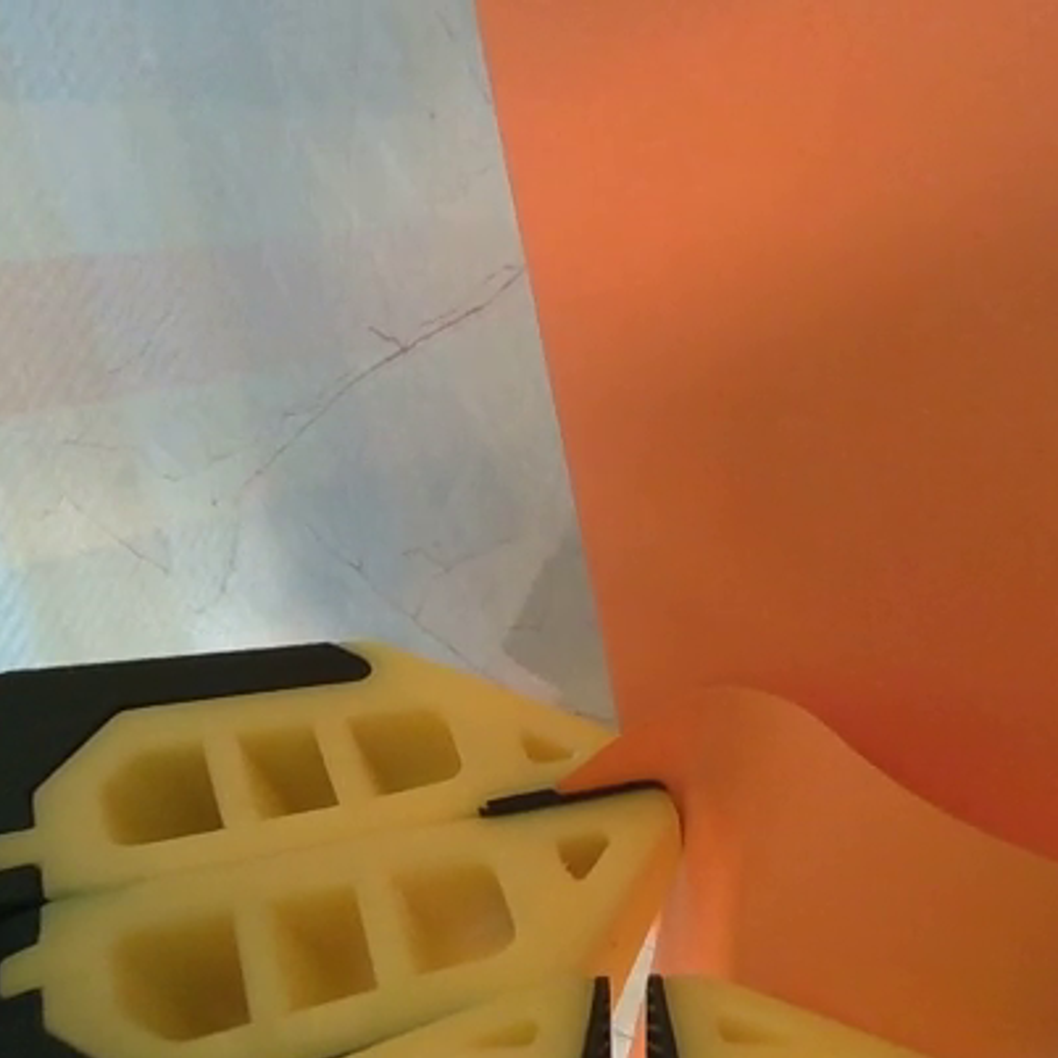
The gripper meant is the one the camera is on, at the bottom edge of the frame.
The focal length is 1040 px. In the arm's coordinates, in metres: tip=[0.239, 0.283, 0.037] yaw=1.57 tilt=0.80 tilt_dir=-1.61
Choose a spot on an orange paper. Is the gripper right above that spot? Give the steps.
Orange paper: pixel (993, 398)
Going straight down, the gripper lands at: (787, 905)
Offset right in the image: about 0.013 m
Offset up in the image: about 0.054 m
Image right, in the arm's axes = (cos(yaw), sin(yaw)) = (cos(1.57), sin(1.57)) = (0.001, 1.000)
Image up, in the arm's axes = (-sin(yaw), cos(yaw)) = (-1.000, 0.001)
Move = offset right * image right + offset up * image up = 0.013 * (0.001, 1.000) + 0.054 * (-1.000, 0.001) = (-0.054, 0.013) m
Goal = tip + move = (0.239, 0.283) + (-0.054, 0.013) = (0.185, 0.296) m
Distance to move = sqrt((-0.054)^2 + 0.013^2) = 0.056 m
Lined up (within 0.02 m)? 0.056 >= 0.02, so no
